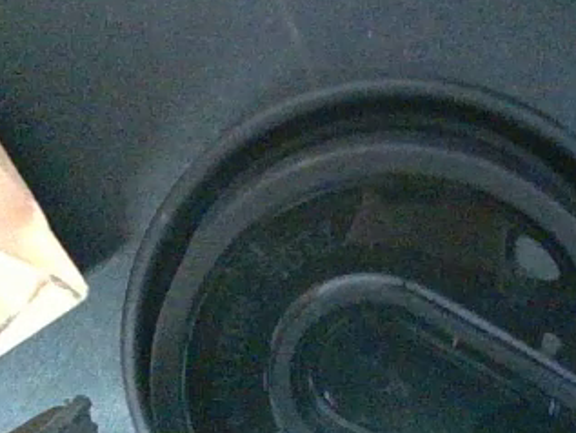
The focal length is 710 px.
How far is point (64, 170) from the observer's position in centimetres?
12.4

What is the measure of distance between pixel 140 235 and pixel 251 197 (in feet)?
0.100

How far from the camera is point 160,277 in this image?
0.387 ft

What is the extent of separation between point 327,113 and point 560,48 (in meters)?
0.038

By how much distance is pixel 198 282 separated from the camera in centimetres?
10.3

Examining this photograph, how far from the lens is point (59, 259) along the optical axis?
0.119 metres

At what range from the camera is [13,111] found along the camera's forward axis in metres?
0.124

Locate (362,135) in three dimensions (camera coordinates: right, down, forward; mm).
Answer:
(11, -12, 102)

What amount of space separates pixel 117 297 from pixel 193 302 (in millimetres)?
27

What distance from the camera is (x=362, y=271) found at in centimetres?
9.8

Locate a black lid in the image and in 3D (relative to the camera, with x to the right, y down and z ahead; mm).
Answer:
[398, 350], at (16, 19, 99)

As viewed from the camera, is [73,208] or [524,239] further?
[73,208]

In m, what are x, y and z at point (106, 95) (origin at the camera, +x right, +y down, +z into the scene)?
(-0.029, -0.020, 0.121)

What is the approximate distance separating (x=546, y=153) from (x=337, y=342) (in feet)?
0.142

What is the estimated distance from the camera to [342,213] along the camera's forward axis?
0.099 m

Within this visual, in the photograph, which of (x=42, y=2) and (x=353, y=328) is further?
(x=42, y=2)

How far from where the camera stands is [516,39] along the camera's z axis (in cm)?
10.8
